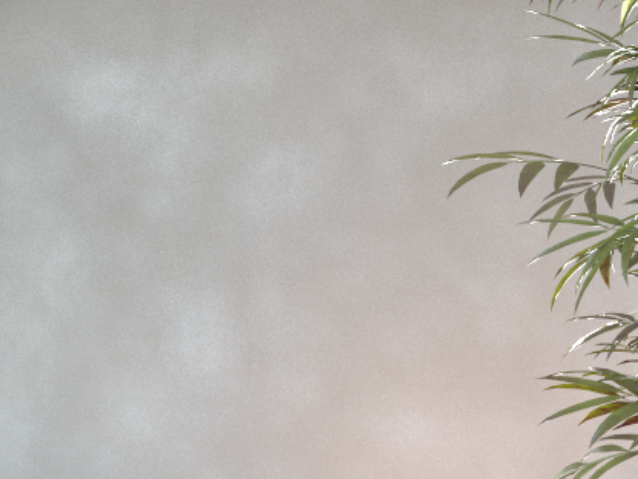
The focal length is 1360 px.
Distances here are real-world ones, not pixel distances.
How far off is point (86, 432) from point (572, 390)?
108 inches

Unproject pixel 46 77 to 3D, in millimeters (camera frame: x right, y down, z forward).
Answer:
(-1645, -975, 8089)

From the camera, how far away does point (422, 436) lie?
7.43 meters

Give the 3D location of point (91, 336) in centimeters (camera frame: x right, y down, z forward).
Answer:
(-133, 57, 792)

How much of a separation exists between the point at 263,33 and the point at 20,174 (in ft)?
5.63

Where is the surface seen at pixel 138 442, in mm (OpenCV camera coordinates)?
(-1030, 1155, 7817)

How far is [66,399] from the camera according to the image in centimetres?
794

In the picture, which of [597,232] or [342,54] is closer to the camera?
[597,232]

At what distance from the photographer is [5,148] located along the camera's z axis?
813cm

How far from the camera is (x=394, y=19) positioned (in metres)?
7.58

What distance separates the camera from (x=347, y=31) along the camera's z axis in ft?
25.1

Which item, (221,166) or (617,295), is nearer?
(617,295)

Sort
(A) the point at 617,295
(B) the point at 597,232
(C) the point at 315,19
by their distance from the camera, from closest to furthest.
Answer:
(B) the point at 597,232
(A) the point at 617,295
(C) the point at 315,19

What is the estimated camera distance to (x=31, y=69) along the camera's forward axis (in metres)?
8.12

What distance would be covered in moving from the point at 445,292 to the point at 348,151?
93 cm

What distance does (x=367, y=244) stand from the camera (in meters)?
7.55

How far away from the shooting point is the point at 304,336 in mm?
7614

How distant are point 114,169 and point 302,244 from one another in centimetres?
123

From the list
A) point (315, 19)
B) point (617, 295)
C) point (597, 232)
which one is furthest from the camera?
point (315, 19)

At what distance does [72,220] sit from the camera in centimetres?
799

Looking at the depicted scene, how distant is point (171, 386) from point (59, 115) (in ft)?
5.72

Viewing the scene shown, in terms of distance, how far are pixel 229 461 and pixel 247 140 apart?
1793mm

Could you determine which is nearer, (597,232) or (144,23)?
(597,232)
